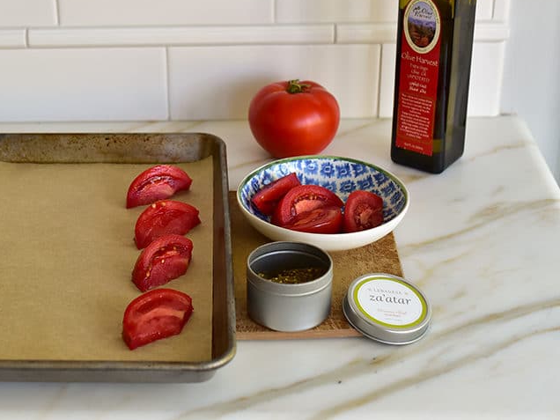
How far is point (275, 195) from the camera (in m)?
0.944
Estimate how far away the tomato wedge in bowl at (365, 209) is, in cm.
91.7
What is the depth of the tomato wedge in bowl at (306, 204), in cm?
92.3
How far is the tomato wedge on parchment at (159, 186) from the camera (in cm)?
96.7
